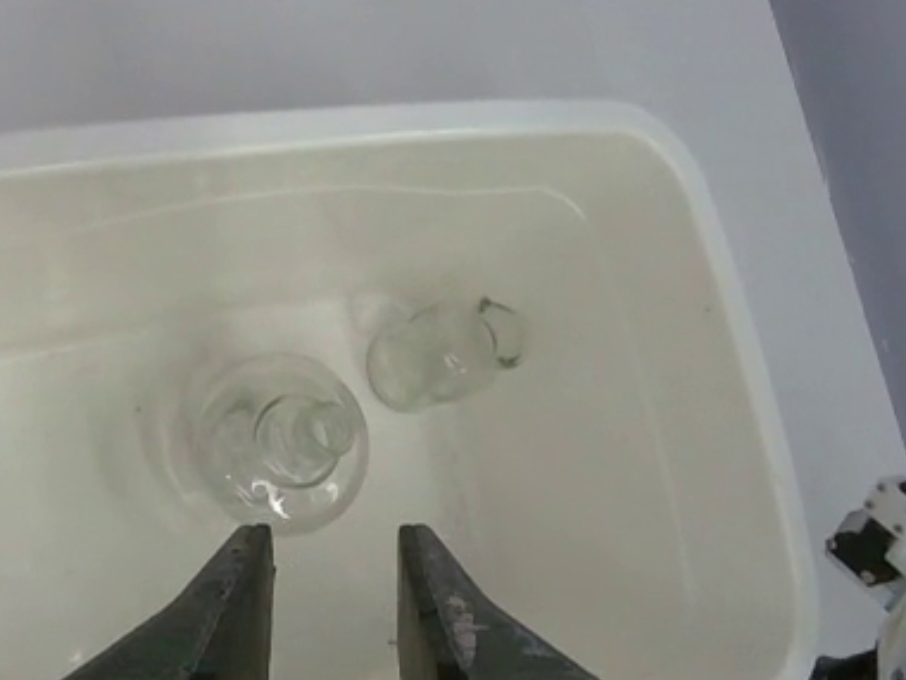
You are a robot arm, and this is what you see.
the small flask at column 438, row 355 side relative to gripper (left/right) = right
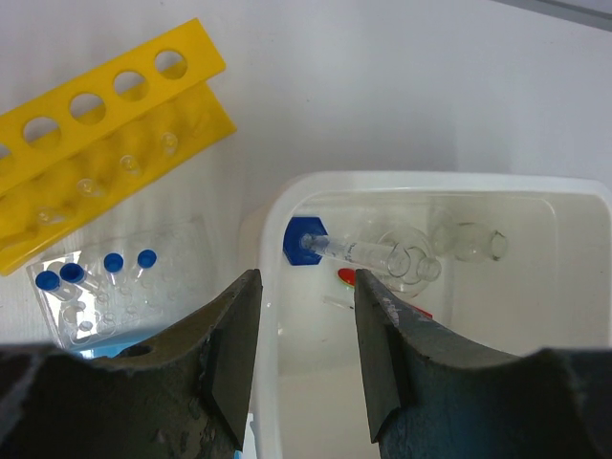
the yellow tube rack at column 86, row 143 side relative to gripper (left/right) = left
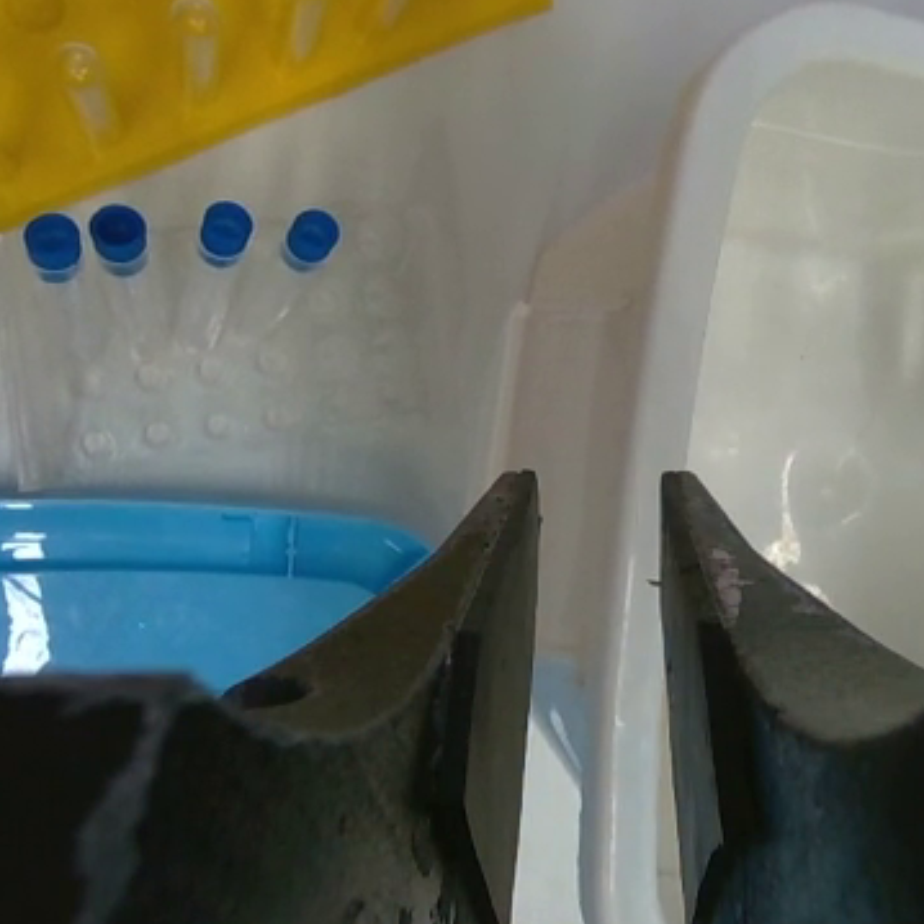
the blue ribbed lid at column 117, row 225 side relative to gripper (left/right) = left
